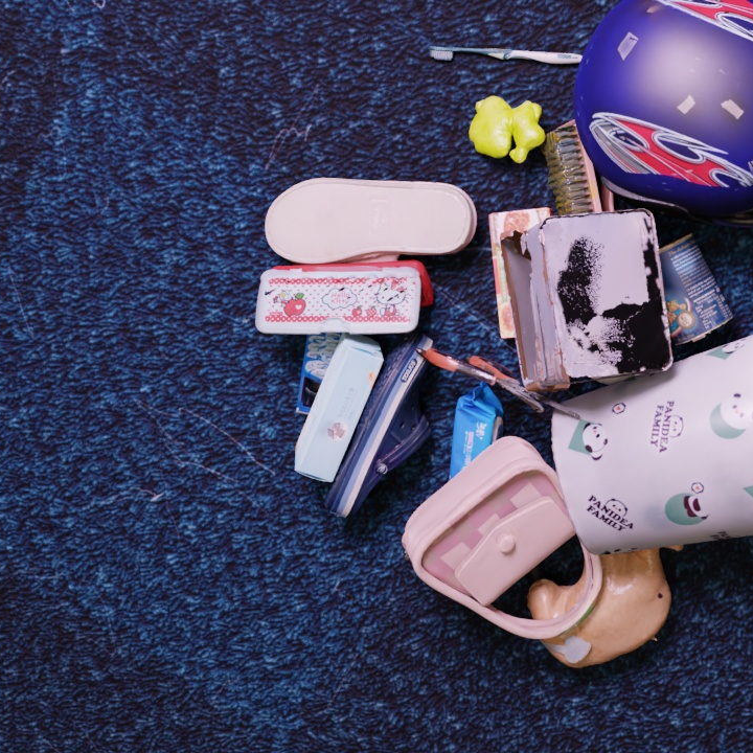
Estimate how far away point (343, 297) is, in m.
1.109
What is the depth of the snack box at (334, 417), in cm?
117.2
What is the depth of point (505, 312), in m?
1.153
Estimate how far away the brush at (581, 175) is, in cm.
112.4
